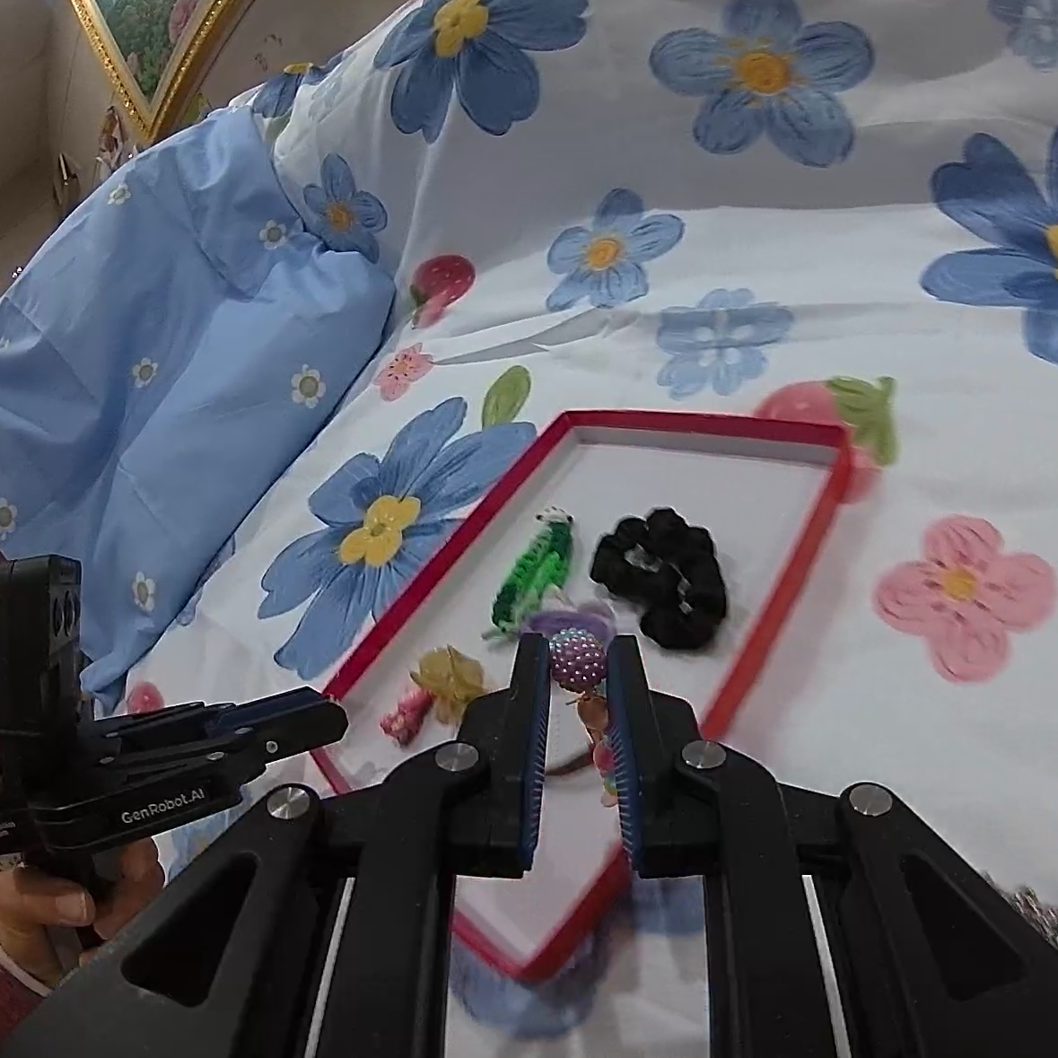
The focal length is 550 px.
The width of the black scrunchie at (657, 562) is 1.9 inches.
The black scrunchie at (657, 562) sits 10.8 inches from the camera.
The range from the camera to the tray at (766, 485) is 11.6 inches.
